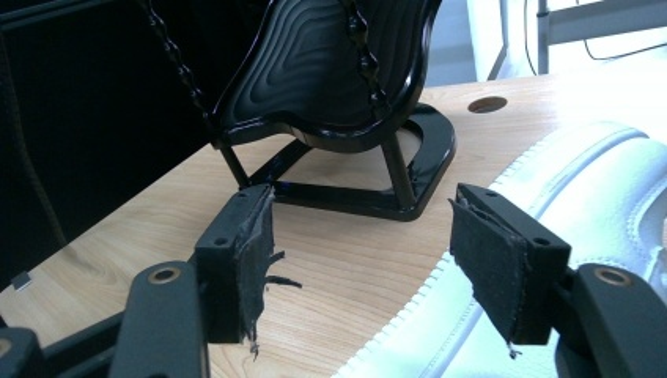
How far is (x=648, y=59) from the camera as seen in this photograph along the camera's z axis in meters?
1.65

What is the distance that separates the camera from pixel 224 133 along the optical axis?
0.39 meters

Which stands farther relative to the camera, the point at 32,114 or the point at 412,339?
the point at 32,114

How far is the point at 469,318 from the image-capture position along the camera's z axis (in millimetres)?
136

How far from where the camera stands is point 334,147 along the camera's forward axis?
29.9 cm

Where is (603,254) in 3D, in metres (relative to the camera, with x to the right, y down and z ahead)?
(0.106, 0.026, 0.132)

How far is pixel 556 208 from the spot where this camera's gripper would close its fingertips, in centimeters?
9.7

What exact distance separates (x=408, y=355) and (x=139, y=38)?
137.1 centimetres

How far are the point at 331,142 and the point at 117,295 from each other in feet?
1.01

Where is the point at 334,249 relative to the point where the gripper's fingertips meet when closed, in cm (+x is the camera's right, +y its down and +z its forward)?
(-0.7, 5.2, 21.8)

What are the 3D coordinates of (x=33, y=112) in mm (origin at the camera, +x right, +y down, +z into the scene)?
(-844, -214, 958)

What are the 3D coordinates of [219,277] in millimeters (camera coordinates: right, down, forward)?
(-24, 19, 73)

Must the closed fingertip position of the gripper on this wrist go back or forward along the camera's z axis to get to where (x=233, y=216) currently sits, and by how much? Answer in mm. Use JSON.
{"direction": "back", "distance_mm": 28}

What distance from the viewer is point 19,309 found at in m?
0.44

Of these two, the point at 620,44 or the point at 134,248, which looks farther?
the point at 620,44

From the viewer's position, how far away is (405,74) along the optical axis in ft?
0.94

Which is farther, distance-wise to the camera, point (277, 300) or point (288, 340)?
point (277, 300)

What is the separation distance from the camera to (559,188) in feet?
0.51

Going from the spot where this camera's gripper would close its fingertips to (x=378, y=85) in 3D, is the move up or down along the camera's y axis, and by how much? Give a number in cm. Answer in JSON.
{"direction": "up", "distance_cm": 8.7}

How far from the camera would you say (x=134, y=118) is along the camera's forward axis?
116.0 cm

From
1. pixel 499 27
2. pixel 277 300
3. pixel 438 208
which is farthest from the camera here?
pixel 499 27

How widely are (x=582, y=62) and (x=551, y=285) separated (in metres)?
2.24

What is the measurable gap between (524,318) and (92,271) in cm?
53.3

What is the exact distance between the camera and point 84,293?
1.364ft

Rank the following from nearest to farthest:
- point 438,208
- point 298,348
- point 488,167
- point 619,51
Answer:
point 298,348 → point 438,208 → point 488,167 → point 619,51

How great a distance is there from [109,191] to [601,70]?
4.205 ft
